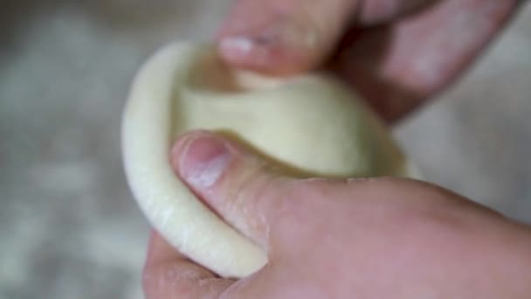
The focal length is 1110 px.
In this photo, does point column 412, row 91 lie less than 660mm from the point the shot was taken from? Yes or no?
yes

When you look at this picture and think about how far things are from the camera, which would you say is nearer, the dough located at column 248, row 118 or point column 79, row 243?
the dough located at column 248, row 118

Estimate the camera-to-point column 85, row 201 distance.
561mm

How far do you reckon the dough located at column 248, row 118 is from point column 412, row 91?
154mm

